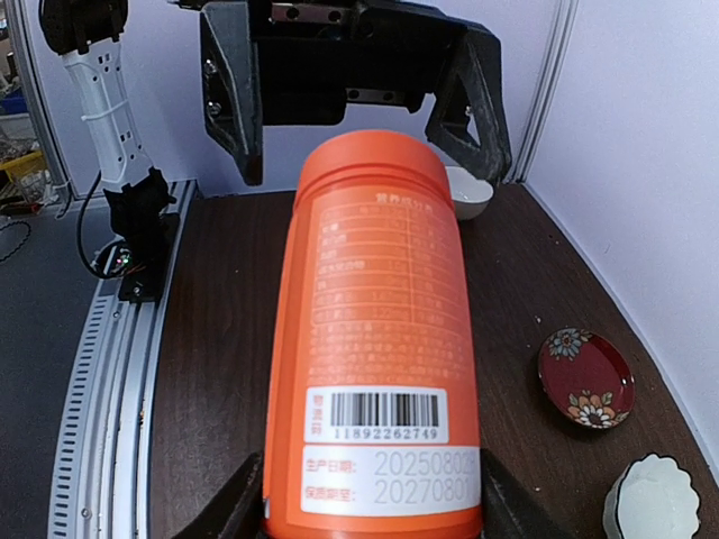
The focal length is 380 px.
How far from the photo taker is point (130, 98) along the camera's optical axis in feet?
1.84

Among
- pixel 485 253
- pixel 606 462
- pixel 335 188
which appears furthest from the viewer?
pixel 485 253

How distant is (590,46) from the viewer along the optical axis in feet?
1.82

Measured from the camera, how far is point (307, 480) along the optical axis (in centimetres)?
6.1

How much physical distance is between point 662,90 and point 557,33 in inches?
10.87

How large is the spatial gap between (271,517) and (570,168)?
31.32 inches

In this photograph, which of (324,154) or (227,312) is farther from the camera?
(227,312)

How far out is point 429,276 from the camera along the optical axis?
3.29 inches

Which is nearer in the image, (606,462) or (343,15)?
(343,15)

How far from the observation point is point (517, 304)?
0.54 m

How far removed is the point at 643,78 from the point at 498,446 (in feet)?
1.98

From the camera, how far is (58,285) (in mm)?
479

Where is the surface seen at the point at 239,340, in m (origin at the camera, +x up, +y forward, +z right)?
(-0.093, 0.459, -0.158)

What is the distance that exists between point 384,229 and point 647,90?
0.65 metres

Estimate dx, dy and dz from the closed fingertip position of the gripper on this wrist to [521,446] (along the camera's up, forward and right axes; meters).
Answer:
(-0.152, 0.289, 0.179)

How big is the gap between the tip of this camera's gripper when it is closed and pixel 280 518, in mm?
37

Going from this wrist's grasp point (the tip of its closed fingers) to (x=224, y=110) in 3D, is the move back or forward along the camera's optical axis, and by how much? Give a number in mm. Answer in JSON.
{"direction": "forward", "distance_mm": 61}

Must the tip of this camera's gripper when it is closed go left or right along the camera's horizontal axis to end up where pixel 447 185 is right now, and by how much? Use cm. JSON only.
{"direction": "right", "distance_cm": 2.3}

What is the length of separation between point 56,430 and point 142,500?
15.0 cm

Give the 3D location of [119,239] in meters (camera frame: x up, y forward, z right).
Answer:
(0.047, 0.567, -0.426)

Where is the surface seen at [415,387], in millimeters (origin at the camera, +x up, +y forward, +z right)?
(-23, 69, 9)

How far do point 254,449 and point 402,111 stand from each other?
0.63 metres

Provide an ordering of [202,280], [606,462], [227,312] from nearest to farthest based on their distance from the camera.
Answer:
[606,462] → [227,312] → [202,280]

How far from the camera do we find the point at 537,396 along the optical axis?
0.43 meters

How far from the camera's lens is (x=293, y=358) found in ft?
0.25

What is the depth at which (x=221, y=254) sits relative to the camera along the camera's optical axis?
1.862ft
